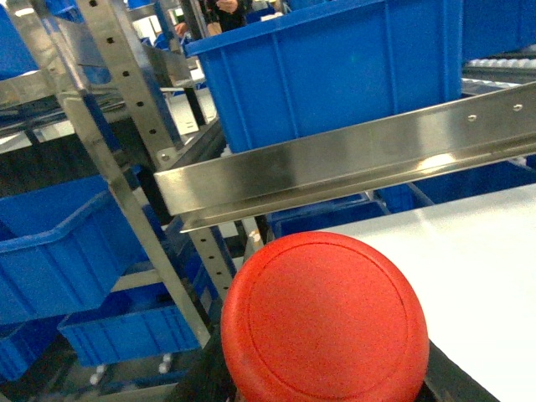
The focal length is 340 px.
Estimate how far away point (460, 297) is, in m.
0.405
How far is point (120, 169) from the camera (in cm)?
59.3
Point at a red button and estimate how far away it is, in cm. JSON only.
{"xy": [322, 322], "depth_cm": 6.3}
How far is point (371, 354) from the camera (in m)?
0.060
